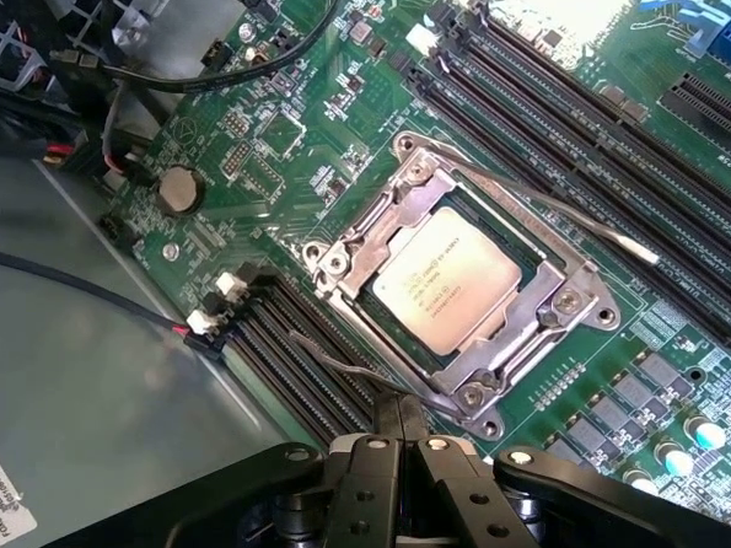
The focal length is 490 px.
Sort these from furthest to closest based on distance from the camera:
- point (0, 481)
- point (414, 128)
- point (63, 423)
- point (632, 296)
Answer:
point (414, 128)
point (632, 296)
point (63, 423)
point (0, 481)

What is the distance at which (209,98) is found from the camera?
21.2cm

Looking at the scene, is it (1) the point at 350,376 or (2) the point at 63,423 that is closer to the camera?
(2) the point at 63,423

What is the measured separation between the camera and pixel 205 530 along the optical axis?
83mm

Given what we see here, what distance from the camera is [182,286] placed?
0.215m

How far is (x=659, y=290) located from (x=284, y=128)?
15.1cm

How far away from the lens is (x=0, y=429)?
0.119m

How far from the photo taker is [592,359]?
0.163m

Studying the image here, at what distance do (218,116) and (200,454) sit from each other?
14.0 cm

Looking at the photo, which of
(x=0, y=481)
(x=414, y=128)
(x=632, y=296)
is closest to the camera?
(x=0, y=481)

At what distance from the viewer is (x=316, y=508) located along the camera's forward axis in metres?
0.097

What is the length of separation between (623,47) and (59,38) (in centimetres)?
22.6

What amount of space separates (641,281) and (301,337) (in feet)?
0.405

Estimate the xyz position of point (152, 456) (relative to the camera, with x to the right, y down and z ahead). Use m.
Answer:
(-0.066, 0.056, 0.147)

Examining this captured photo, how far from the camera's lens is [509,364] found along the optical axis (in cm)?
16.7

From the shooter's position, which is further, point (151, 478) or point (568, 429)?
point (568, 429)

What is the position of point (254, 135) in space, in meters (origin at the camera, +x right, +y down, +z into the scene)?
(-0.047, -0.059, 0.205)

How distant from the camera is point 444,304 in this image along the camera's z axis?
0.562 ft

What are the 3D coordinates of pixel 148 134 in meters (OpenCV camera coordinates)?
(-0.110, -0.070, 0.241)

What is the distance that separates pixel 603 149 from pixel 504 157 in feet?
0.105

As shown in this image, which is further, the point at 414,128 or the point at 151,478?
the point at 414,128

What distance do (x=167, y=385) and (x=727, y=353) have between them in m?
0.190

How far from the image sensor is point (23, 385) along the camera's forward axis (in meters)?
0.134
